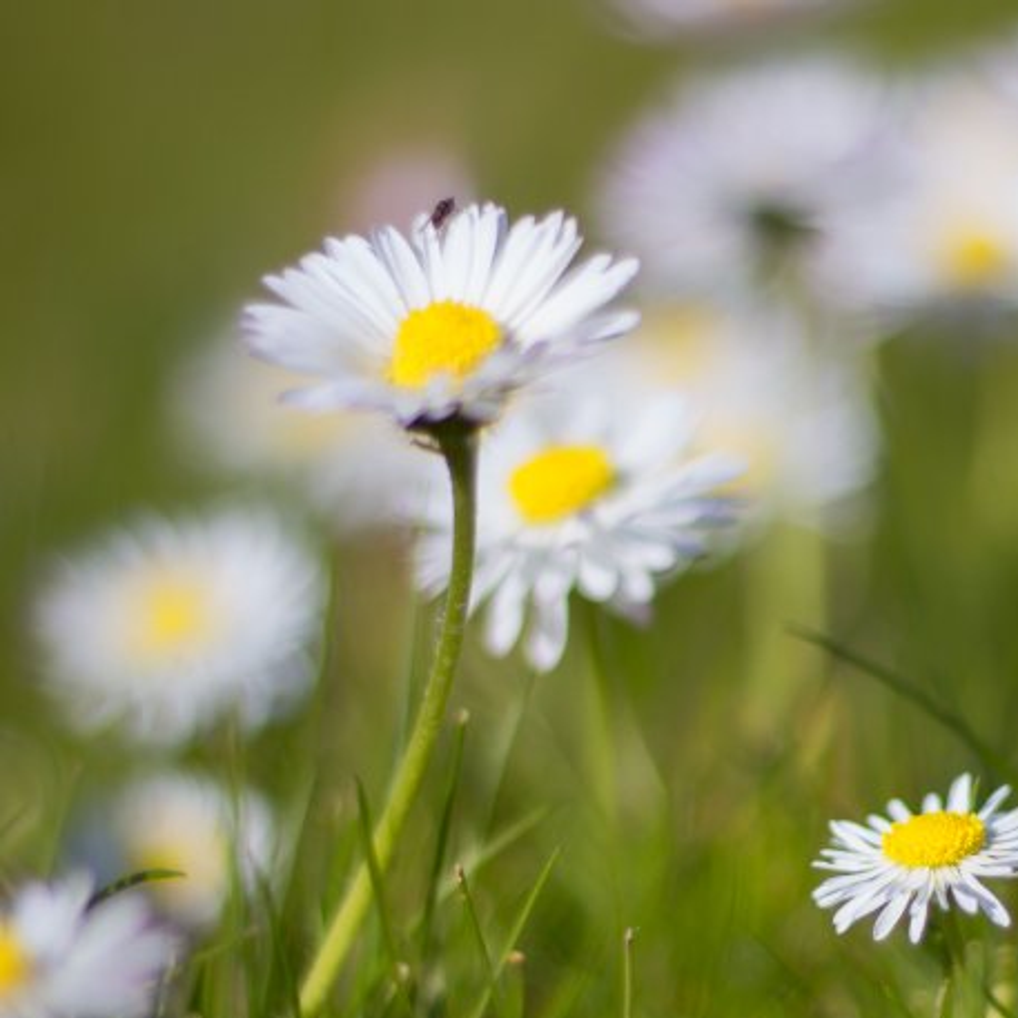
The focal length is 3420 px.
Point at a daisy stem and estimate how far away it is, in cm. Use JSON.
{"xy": [397, 796], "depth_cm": 21.5}
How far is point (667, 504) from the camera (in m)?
0.245
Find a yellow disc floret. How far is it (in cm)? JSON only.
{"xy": [442, 344], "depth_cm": 21.0}
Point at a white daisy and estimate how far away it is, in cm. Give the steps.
Pixel: (439, 312)
Edges: (252, 344), (631, 277)
Apparent size = √((631 − 252)² + (344 − 277)²) = 385 px
Actual size ≈ 2.4 cm
Distance = focal length × actual size / apparent size = 3420 × 2.4 / 385 = 21.3 cm
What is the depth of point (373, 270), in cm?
21.5
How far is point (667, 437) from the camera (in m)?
0.258
